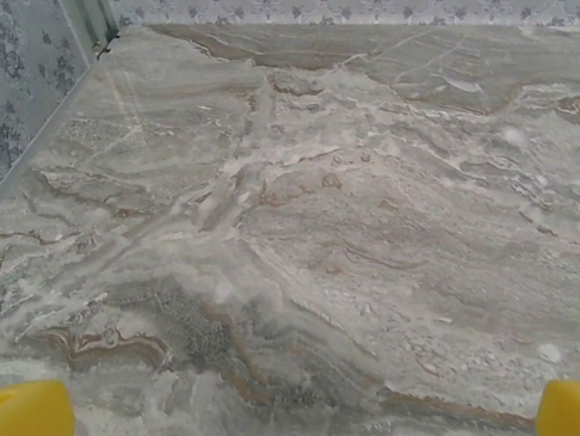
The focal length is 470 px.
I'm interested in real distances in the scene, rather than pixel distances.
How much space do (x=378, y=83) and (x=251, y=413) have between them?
0.285m

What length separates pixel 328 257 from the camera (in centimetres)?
28.0

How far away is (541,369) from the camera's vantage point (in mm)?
228

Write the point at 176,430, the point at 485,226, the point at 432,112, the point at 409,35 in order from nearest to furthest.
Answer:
1. the point at 176,430
2. the point at 485,226
3. the point at 432,112
4. the point at 409,35

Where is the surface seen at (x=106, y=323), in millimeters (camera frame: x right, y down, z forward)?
(-103, 59, 259)

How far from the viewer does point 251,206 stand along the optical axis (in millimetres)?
311

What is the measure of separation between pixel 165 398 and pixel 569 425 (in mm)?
193

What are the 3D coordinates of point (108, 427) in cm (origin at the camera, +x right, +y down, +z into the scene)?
(-8.8, 10.1, 22.2)

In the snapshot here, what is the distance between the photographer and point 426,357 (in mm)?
236

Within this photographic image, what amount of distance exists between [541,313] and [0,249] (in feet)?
1.074

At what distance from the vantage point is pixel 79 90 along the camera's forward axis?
1.376 ft

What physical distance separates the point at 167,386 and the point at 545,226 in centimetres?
23.9

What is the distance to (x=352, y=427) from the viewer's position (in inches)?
8.49

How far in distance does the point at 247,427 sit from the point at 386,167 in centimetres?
19.3

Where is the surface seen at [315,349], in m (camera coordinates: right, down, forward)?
(0.013, 0.068, 0.242)

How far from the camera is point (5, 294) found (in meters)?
0.276

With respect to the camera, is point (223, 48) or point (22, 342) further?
point (223, 48)

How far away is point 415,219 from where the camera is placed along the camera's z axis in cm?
29.6

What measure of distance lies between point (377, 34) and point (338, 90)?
98 mm

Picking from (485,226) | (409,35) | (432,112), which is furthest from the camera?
(409,35)

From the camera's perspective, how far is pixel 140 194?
0.325 m

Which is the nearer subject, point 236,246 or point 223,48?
point 236,246

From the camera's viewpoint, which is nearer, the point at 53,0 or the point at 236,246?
the point at 236,246
